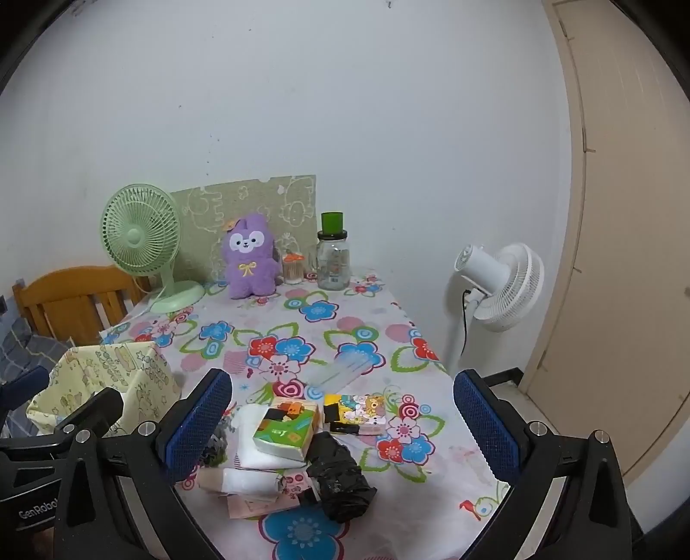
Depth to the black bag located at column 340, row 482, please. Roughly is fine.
20 centimeters
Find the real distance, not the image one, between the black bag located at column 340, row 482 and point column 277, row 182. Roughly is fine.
68 centimeters
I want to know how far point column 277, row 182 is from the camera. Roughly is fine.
66 centimeters
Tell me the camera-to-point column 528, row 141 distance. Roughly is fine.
68 centimeters
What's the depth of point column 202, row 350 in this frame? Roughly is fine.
43 centimeters
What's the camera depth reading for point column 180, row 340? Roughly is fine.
46 centimeters
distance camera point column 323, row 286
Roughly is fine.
66 centimeters
